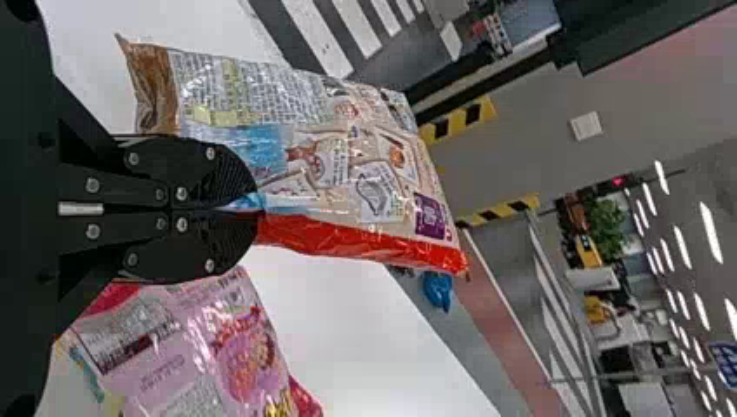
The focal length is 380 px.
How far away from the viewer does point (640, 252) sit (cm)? Around 1023 cm
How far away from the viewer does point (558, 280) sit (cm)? Around 736 cm
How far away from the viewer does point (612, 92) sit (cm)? Around 183 cm
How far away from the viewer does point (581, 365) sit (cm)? Around 655 cm
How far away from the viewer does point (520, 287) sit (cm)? Around 467 cm
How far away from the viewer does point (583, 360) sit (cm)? Around 685 cm
